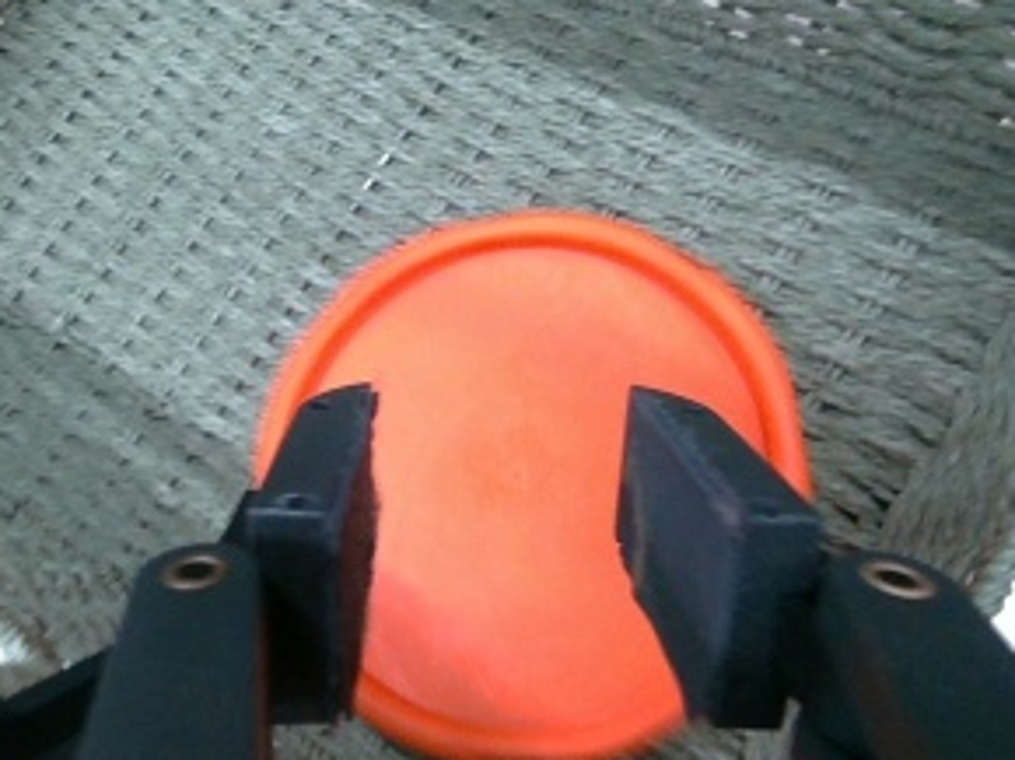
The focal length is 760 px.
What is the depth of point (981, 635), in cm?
6.0
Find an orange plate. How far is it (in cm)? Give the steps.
Pixel: (533, 309)
Opposite edges: (442, 227), (655, 738)
Size in the image = √((655 - 442)² + (738 - 227)²) = 554 px
Physical size ≈ 14.7 cm
Distance from the camera = focal length × physical size / size in the image = 760 × 14.7 / 554 = 20.2 cm
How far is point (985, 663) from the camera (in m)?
0.057
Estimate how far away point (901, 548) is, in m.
0.182
